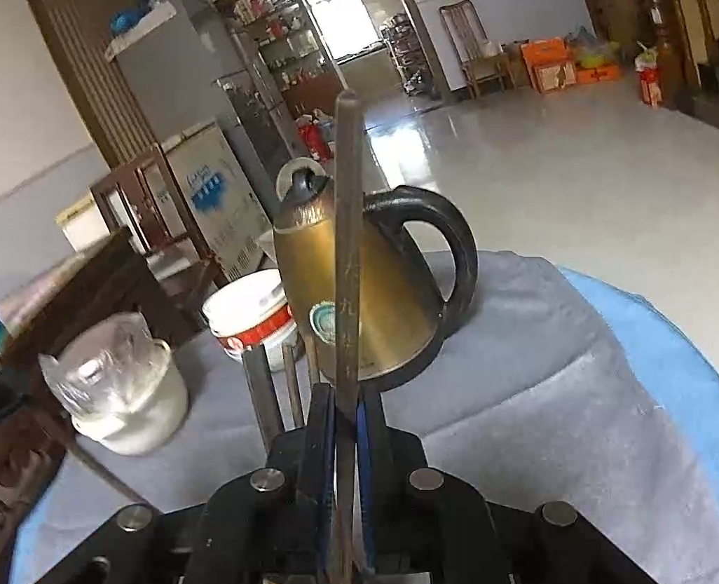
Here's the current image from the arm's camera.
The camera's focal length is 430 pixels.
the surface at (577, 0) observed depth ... 328.3 centimetres
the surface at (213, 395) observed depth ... 55.9 centimetres
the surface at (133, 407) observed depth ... 45.2 centimetres
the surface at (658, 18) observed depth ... 183.6 centimetres
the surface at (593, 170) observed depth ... 189.4 centimetres
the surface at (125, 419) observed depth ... 44.2 centimetres
